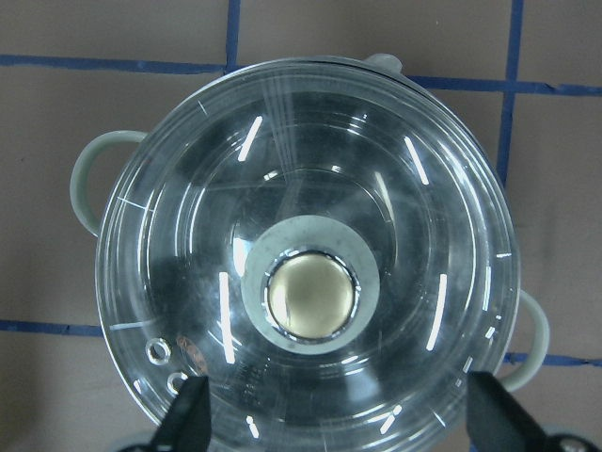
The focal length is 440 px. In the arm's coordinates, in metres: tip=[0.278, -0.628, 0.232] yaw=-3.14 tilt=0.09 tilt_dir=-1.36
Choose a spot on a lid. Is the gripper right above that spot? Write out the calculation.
Lid: pixel (308, 247)
Where the gripper would land: (330, 346)
Gap right in the image: about -0.010 m
Gap up in the image: about 0.047 m
Image right, in the arm's axes = (cos(yaw), sin(yaw)) = (cos(-3.14), sin(-3.14)) = (-1.000, -0.002)
Image up, in the arm's axes = (-sin(yaw), cos(yaw)) = (0.002, -1.000)
Move = gap right * image right + gap up * image up = -0.010 * (-1.000, -0.002) + 0.047 * (0.002, -1.000) = (0.010, -0.047) m
Target = tip + move = (0.278, -0.628) + (0.010, -0.047) = (0.288, -0.675) m
Length of the move = sqrt(0.010^2 + (-0.047)^2) = 0.048 m
Lined up (within 0.02 m)? 0.048 >= 0.02, so no
